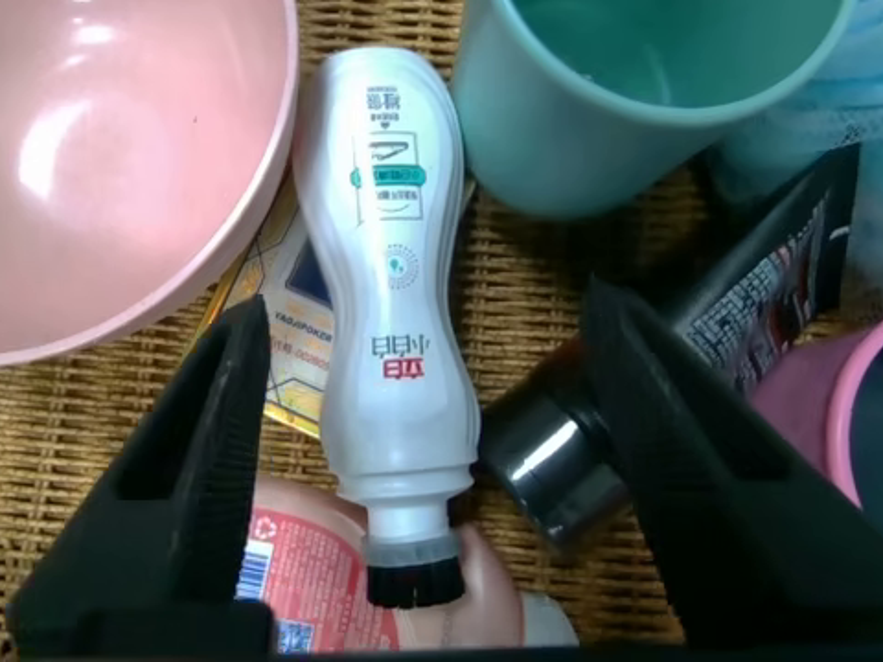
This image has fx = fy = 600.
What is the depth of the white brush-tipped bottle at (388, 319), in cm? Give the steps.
True span ~ 14.2 cm
Opposite edges: (371, 49), (407, 607)
Span in the image = sqrt((407 - 371)**2 + (607 - 49)**2) = 559 px
Distance from the camera = focal length * true span / span in the image = 600 * 14.2 / 559 = 15.2 cm
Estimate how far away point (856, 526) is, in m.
0.069
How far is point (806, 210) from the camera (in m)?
0.149
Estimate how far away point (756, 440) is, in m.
0.081
